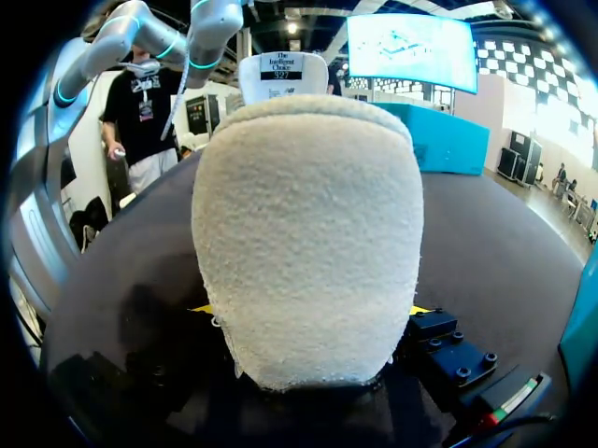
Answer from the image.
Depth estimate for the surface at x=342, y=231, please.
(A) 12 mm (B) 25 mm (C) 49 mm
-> C
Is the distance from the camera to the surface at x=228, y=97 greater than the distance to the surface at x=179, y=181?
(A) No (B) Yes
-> B
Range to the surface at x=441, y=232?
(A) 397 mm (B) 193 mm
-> B
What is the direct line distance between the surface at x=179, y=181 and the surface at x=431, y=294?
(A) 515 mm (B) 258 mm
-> A
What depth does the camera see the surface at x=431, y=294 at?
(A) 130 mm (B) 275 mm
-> A
